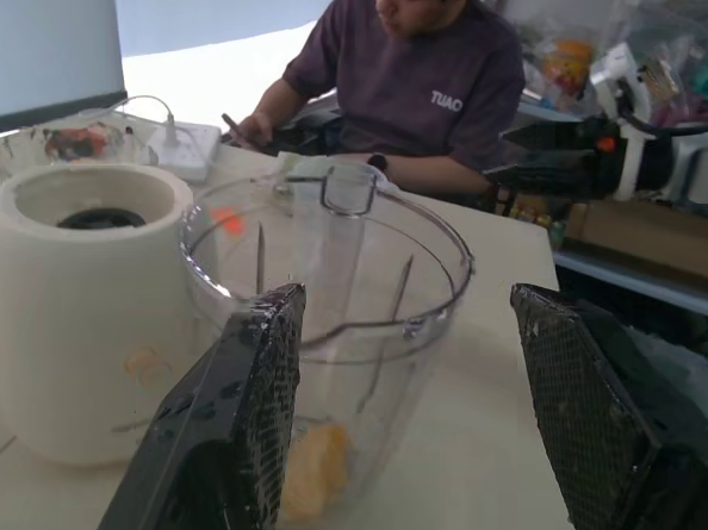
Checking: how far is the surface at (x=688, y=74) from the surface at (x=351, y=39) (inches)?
About 36.0 inches
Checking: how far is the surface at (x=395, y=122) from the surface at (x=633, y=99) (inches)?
About 25.9 inches
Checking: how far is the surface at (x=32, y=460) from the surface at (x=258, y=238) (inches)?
About 7.8 inches
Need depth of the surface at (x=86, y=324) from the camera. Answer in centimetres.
About 24.7 centimetres
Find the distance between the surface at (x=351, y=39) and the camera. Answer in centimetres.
About 97.7 centimetres
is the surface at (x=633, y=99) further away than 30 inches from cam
No
